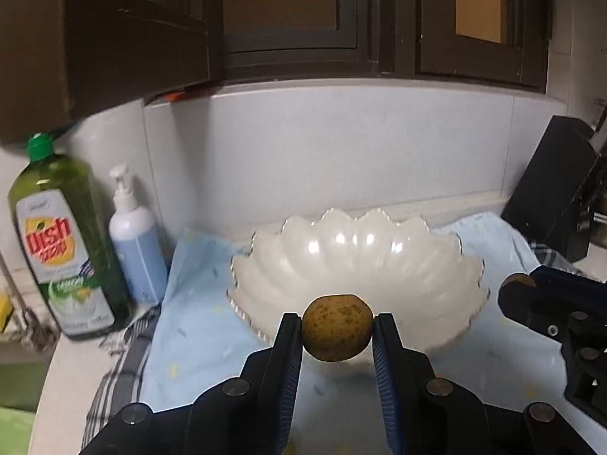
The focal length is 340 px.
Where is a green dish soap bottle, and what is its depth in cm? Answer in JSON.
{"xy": [63, 237], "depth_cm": 27.6}
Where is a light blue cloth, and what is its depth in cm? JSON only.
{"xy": [202, 343], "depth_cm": 34.8}
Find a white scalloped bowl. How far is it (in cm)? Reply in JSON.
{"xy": [410, 273], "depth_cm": 44.5}
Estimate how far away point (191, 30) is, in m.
0.269
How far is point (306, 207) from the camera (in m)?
0.491
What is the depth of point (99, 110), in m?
0.135
